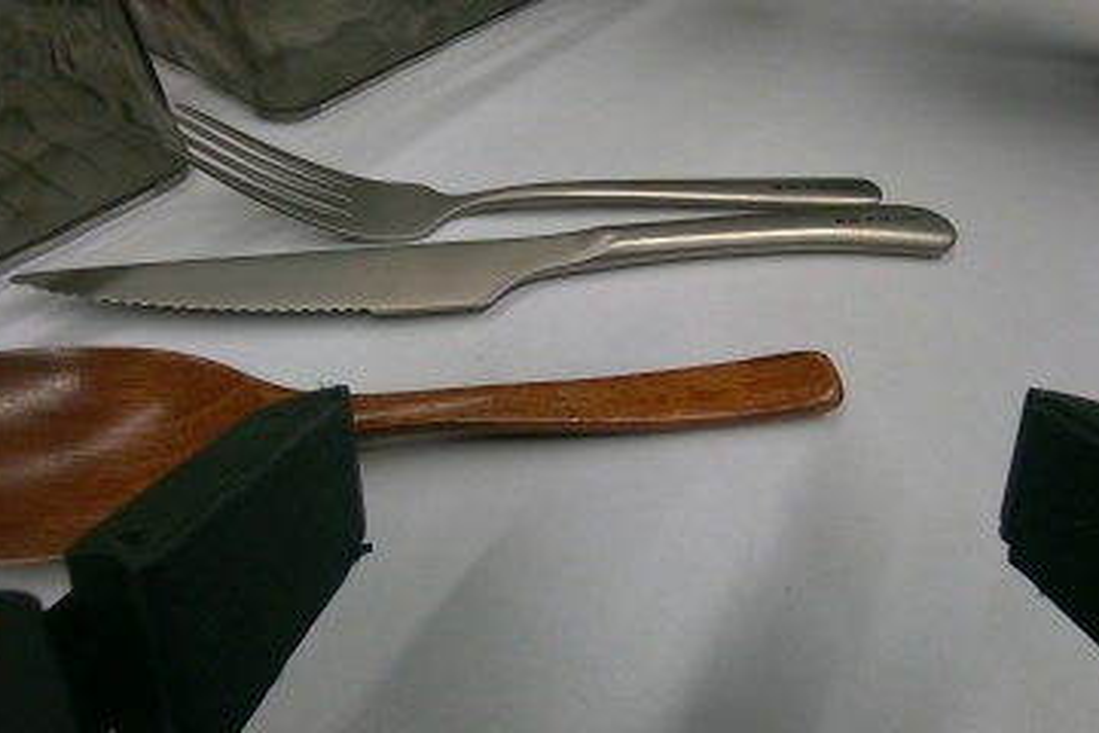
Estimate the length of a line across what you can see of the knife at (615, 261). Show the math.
Real span: about 21.1 cm
Endpoints: (113, 302), (953, 234)
Span in the image = sqrt((953 - 113)^2 + (302 - 234)^2) = 843 px
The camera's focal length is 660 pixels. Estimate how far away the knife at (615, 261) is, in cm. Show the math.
Depth = focal length * real span / span in the image = 660 * 21.1 / 843 = 16.5 cm
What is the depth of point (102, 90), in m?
0.145
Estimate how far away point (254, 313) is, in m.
0.146
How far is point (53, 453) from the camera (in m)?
0.107
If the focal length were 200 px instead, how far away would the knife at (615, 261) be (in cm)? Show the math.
Depth = focal length * real span / span in the image = 200 * 21.1 / 843 = 5.0 cm
